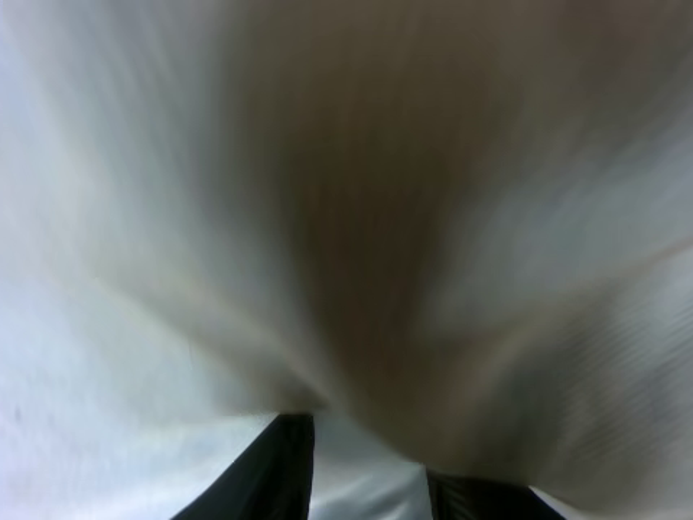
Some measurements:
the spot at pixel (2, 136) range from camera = 9 cm
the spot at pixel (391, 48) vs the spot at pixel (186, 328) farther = The spot at pixel (186, 328)
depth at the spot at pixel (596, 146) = 8 cm
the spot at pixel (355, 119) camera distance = 8 cm
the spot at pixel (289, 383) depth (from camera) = 11 cm
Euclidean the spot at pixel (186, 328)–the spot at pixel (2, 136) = 5 cm
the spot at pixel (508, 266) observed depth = 9 cm
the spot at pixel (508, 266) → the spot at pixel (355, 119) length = 4 cm
